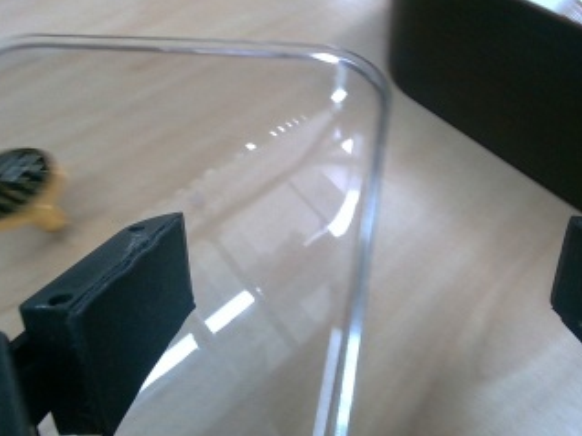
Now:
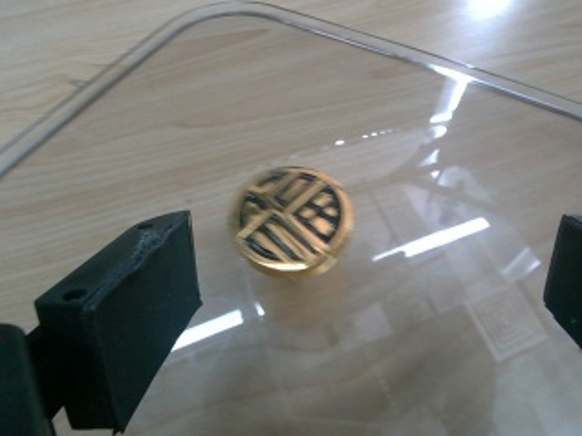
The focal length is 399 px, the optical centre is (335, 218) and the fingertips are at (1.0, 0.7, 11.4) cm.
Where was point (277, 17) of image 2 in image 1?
[47, 43]
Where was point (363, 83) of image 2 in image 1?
[126, 77]
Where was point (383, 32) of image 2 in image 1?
[146, 31]
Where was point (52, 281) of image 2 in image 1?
out of view
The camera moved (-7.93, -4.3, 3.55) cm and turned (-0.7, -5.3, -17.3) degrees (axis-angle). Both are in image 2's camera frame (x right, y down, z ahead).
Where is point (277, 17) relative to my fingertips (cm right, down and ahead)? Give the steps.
In image 1: (47, 43)
Lens distortion: small
With the camera's turn undone = (47, 43) rotated by (0.7, 5.3, 17.3) degrees = (159, -22)
Disparity in x = 159 - 277 = -118 px
Pixels from centre = 159 - 335 = -176 px
Depth = (focal length · move right - pixels from centre · move ahead) / disparity = (399 · (-7.93) - (-176) · 3.55) / (-118) = (-3164.07 - (-624.8)) / (-118) = -2539.27 / (-118) = 21.5 cm
Right of the camera = (x - centre x) · depth / focal length = (277 - 335) · 21.5 / 399 = -3.1 cm
Down from the camera = (y - centre y) · depth / focal length = (17 - 218) · 21.5 / 399 = -10.8 cm
From the fingertips = (right, down, depth) - fingertips = (-3.1, -10.8, 21.5) - (1.0, 0.7, 11.4) = (-4.1, -11.5, 10.1) cm
Between the fingers? no
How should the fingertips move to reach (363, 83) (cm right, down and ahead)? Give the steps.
In image 1: (126, 77)
Lens distortion: small
With the camera's turn undone = (126, 77) rotated by (0.7, 5.3, 17.3) degrees = (219, 28)
Disparity in x = 219 - 363 = -144 px
Pixels from centre = 219 - 335 = -116 px
Depth = (focal length · move right - pixels from centre · move ahead) / disparity = (399 · (-7.93) - (-116) · 3.55) / (-144) = (-3164.07 - (-411.8)) / (-144) = -2752.27 / (-144) = 19.1 cm
Right of the camera = (x - centre x) · depth / focal length = (363 - 335) · 19.1 / 399 = 1.3 cm
Down from the camera = (y - centre y) · depth / focal length = (83 - 218) · 19.1 / 399 = -6.5 cm
From the fingertips = (right, down, depth) - fingertips = (1.3, -6.5, 19.1) - (1.0, 0.7, 11.4) = (0.3, -7.2, 7.7) cm
Between the fingers? no
